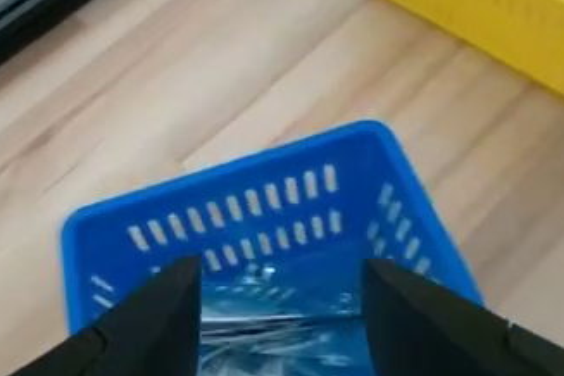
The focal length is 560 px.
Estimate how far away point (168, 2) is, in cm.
31.7
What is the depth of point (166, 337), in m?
0.08
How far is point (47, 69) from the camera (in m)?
0.30
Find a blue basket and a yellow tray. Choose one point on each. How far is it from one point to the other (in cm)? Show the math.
Blue basket: at (316, 206), depth ≈ 20.2 cm
Yellow tray: at (549, 33), depth ≈ 21.9 cm
Offset across the image ≈ 11.6 cm
Depth offset = 21.9 - 20.2 = 1.7 cm
Straight-line distance = √(offset across the image² + depth offset²) = √(11.6² + 1.7²) = 11.7 cm
